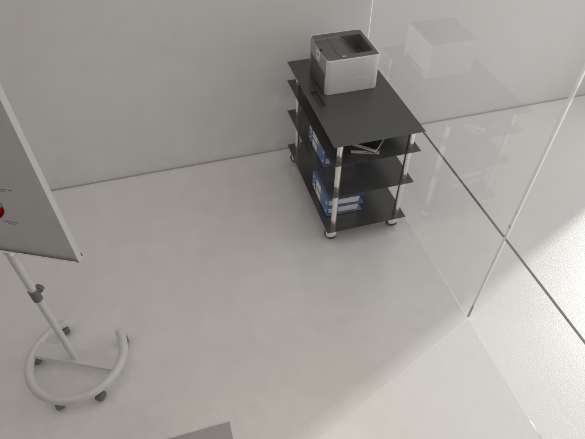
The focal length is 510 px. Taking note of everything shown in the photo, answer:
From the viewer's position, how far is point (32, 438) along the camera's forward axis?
2585 mm

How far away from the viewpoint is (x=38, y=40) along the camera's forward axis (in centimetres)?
306

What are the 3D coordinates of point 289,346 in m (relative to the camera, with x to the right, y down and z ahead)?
(-0.01, 0.74, 2.95)

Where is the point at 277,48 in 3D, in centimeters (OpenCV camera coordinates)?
(-11, -119, 354)

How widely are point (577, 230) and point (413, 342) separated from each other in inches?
48.0

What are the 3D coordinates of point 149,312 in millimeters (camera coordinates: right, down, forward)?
(-876, 572, 3101)

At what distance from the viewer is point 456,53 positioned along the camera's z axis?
2630mm

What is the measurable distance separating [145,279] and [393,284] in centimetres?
160

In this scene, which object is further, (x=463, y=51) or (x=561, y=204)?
(x=463, y=51)

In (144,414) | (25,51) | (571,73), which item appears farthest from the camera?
(25,51)

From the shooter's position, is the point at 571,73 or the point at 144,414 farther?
the point at 144,414

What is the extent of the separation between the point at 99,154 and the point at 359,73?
1.98 meters

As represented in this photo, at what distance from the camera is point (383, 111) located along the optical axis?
3097 mm

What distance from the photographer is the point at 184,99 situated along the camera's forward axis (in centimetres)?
362

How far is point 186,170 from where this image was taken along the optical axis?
400 cm

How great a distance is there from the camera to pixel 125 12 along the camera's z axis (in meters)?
3.09

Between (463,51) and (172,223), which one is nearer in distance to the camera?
(463,51)

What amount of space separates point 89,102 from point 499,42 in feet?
8.44

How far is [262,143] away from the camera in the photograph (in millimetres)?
4099

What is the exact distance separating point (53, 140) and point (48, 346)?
1493 mm

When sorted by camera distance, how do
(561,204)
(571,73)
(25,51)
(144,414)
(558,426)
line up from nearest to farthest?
(571,73) < (561,204) < (558,426) < (144,414) < (25,51)

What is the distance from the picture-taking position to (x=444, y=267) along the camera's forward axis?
324cm

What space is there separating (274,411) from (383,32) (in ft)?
8.18
